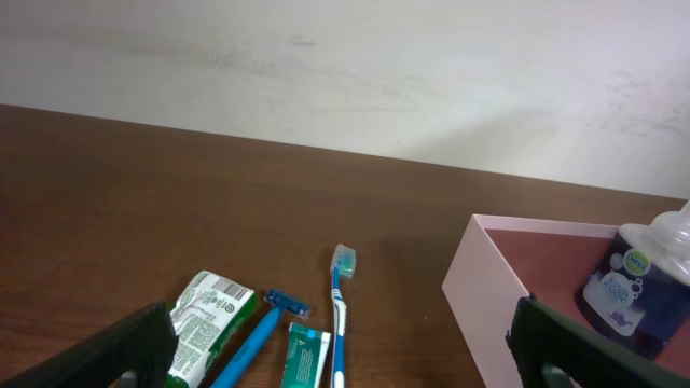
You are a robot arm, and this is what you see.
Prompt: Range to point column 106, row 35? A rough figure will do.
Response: 53 centimeters.

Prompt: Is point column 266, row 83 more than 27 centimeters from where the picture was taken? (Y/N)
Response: Y.

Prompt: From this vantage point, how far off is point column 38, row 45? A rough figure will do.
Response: About 53 centimeters.

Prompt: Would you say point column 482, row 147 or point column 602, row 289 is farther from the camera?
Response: Looks like point column 482, row 147.

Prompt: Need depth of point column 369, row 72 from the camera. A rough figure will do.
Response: 57 centimeters from the camera.

